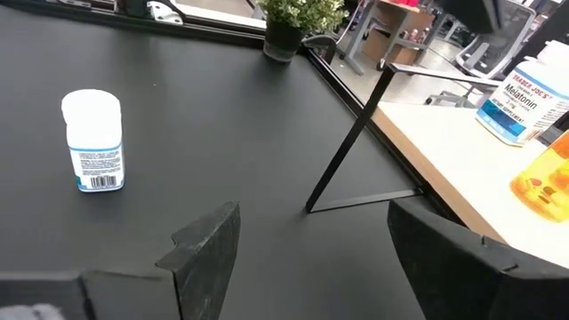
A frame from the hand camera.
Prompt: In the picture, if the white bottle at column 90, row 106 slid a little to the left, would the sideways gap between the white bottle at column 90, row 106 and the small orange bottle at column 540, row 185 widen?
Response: yes

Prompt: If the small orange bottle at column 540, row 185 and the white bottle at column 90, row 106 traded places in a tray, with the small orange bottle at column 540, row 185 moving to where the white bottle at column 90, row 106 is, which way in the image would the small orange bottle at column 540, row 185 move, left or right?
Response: left

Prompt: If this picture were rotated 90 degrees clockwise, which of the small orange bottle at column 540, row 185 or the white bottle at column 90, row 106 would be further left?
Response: the small orange bottle

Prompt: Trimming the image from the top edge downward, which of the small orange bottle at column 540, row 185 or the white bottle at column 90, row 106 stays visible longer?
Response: the small orange bottle

